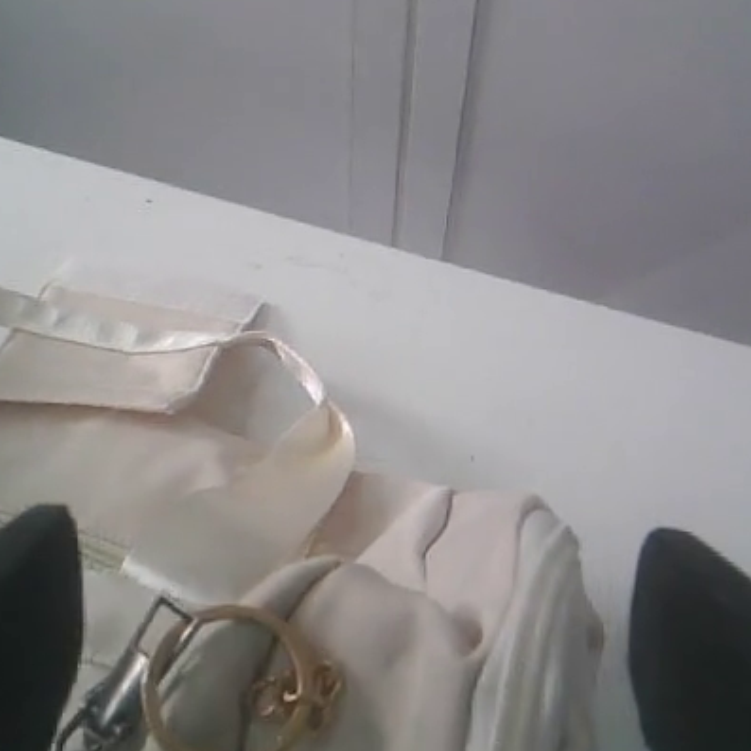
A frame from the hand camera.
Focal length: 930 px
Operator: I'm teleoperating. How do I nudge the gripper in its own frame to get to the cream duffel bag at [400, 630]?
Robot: 0.8 cm right; 4.2 cm down; 4.6 cm forward
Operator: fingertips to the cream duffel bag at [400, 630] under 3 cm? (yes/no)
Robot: no
